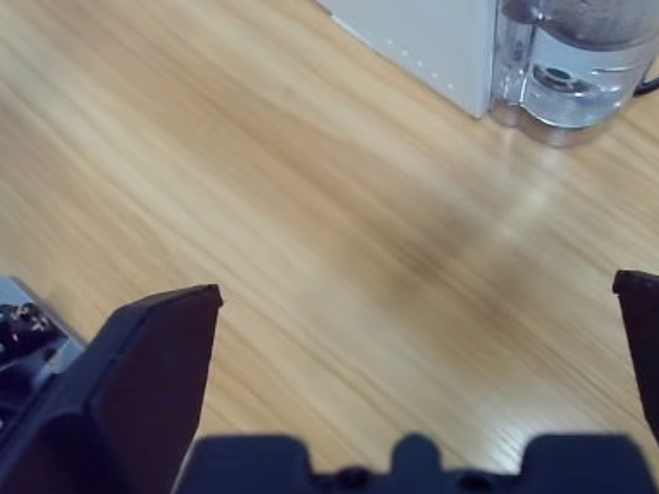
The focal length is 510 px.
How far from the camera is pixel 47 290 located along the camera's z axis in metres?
0.37

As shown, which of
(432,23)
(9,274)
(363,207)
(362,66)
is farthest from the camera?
(9,274)

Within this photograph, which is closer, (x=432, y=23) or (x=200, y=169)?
(x=432, y=23)

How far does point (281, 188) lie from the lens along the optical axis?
1.143 ft

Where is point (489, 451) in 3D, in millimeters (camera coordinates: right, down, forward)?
(91, 117, 274)

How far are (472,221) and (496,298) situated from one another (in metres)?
0.05

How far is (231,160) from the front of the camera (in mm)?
363

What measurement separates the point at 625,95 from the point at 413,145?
4.92 inches

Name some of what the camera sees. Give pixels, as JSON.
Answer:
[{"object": "clear water tank", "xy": [606, 7]}]

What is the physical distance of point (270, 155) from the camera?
356 mm

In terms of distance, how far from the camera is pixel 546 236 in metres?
0.30

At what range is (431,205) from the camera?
31.9 centimetres

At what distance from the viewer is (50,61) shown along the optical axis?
0.42 meters

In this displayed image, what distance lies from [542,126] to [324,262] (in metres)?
0.15

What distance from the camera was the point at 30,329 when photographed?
33.6 centimetres

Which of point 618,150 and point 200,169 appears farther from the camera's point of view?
point 200,169

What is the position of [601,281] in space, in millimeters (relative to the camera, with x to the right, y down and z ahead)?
(159, 19, 281)

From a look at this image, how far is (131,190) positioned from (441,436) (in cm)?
26.1
